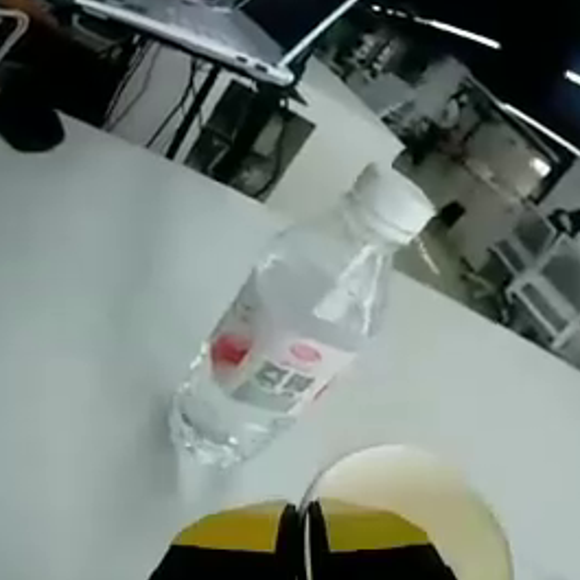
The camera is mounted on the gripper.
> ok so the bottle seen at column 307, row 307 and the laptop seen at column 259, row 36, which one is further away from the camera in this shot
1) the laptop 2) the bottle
1
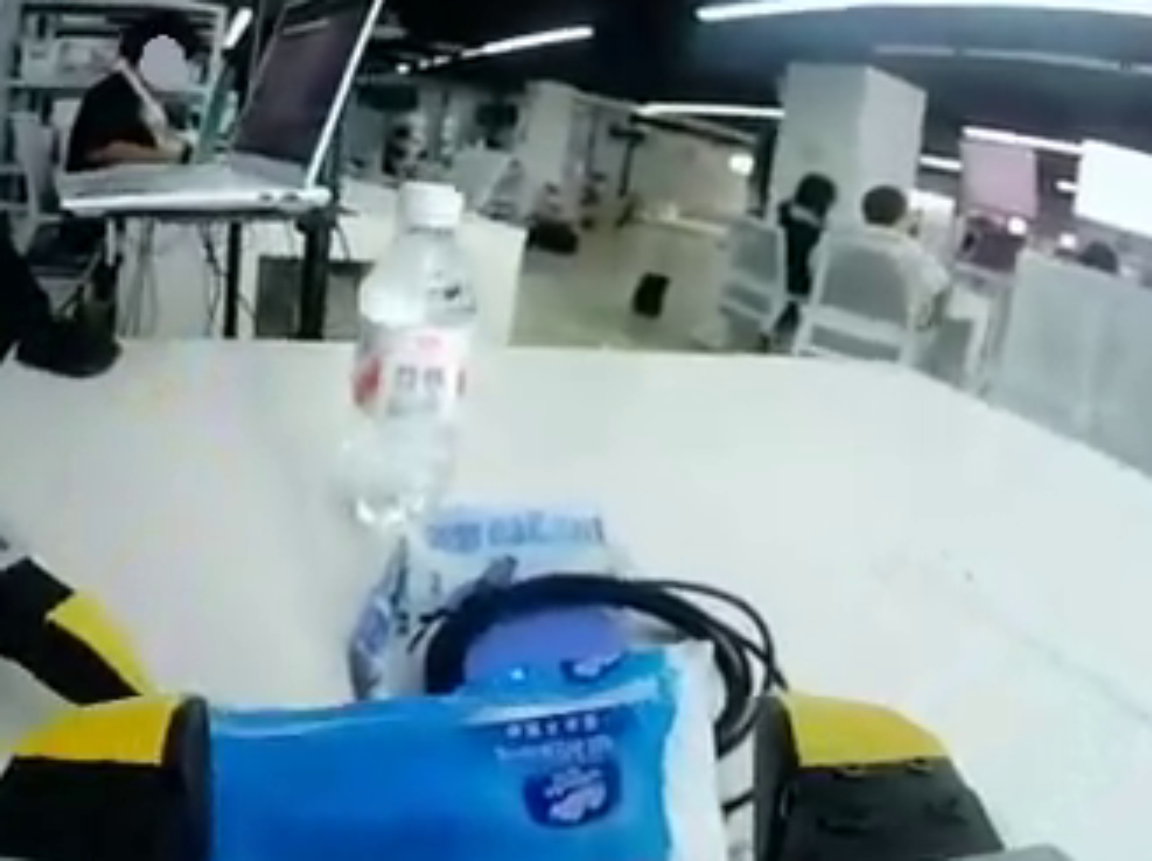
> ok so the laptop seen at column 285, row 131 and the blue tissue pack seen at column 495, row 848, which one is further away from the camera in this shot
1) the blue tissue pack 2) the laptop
2
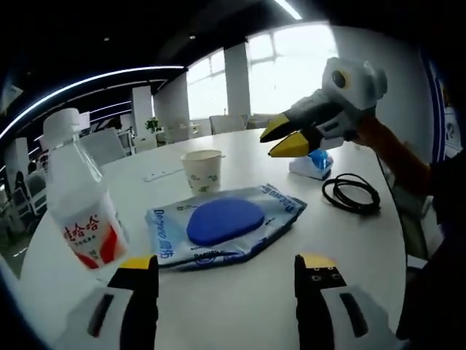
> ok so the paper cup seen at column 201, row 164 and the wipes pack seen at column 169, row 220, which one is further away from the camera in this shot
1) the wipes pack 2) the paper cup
2
